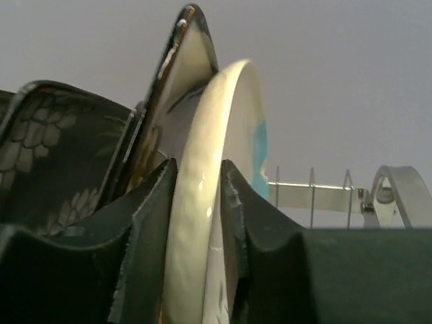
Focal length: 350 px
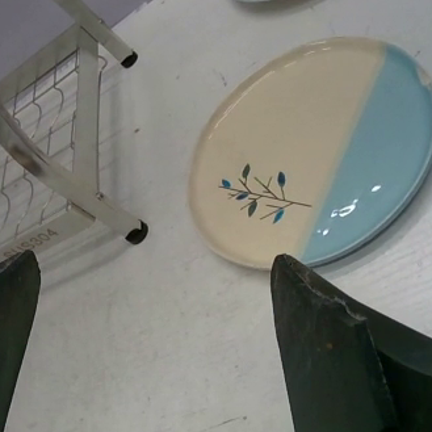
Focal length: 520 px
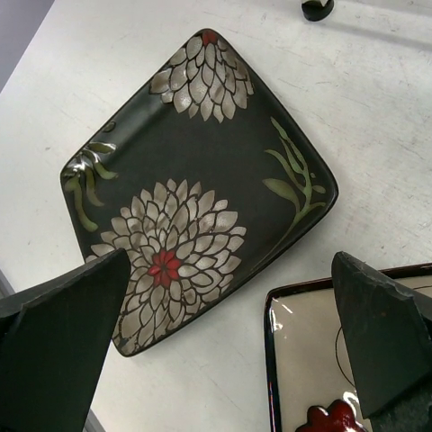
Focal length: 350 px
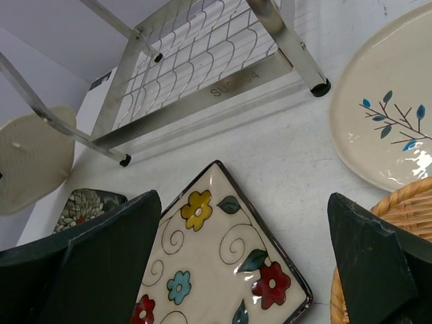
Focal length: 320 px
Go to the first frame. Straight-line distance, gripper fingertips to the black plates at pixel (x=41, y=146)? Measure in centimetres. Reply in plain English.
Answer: Measured at the fingertips, my distance to the black plates at pixel (x=41, y=146) is 9.5 centimeters.
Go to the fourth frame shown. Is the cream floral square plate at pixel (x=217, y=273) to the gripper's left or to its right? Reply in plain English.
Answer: In the photo, the cream floral square plate at pixel (x=217, y=273) is found to the left of the gripper.
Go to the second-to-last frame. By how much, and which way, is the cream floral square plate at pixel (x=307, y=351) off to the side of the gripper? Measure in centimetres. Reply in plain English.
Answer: Taken left-right from the claw, the cream floral square plate at pixel (x=307, y=351) is located 4.3 centimeters to the right.
